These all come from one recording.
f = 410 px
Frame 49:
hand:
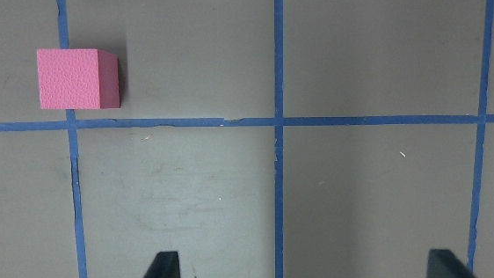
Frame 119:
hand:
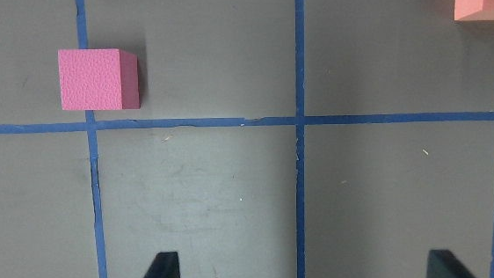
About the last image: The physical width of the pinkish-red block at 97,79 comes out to 3.1 inches.
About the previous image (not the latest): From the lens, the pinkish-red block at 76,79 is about 16.1 inches away.
